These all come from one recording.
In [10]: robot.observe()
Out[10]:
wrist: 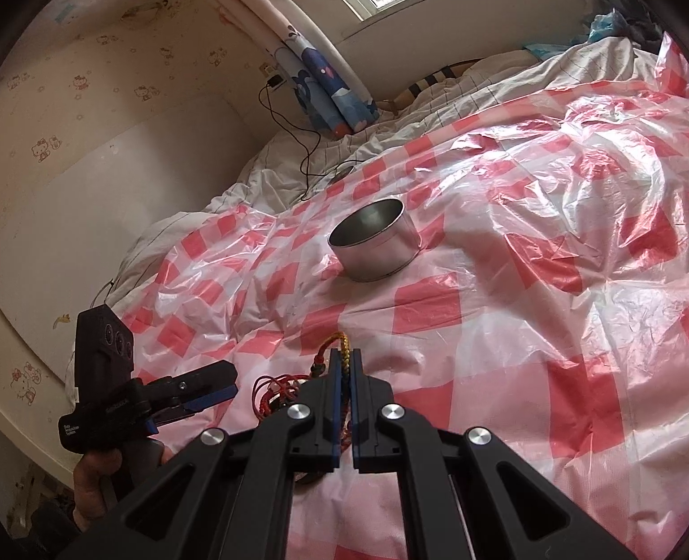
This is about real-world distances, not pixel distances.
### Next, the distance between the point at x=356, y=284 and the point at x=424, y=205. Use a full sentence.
Measured point to point, the point at x=356, y=284 and the point at x=424, y=205 are 15.0 cm apart.

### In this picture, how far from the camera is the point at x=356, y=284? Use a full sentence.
The estimated depth of the point at x=356, y=284 from the camera is 31.0 cm.

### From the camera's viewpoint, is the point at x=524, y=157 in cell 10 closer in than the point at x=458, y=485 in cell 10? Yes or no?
No.

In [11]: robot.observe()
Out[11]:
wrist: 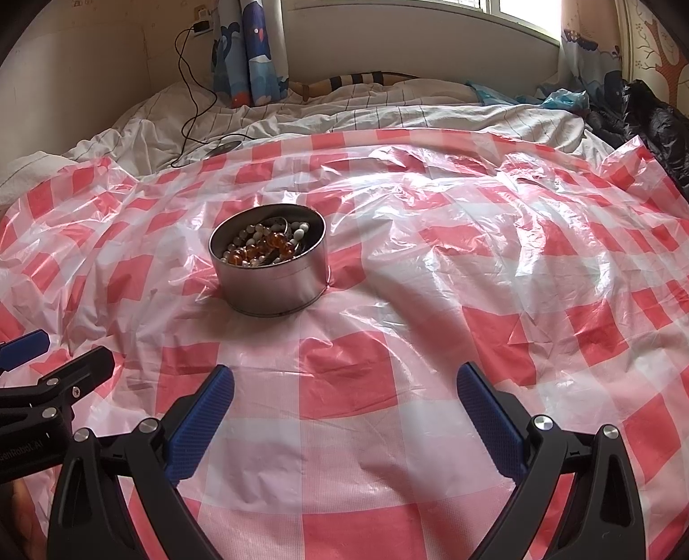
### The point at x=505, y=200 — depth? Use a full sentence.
The distance between the camera and the point at x=505, y=200 comes out to 29.5 cm.

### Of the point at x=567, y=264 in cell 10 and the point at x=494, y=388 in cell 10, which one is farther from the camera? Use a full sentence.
Comparing how far the point at x=494, y=388 in cell 10 and the point at x=567, y=264 in cell 10 are from the camera, the farther is the point at x=567, y=264 in cell 10.

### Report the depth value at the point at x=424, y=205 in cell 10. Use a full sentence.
The z-distance from the camera to the point at x=424, y=205 in cell 10 is 35.5 cm.

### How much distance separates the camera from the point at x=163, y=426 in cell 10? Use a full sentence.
The distance from the camera to the point at x=163, y=426 in cell 10 is 27.6 cm.

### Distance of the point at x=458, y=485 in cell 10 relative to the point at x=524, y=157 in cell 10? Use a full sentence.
The estimated distance from the point at x=458, y=485 in cell 10 to the point at x=524, y=157 in cell 10 is 38.5 cm.

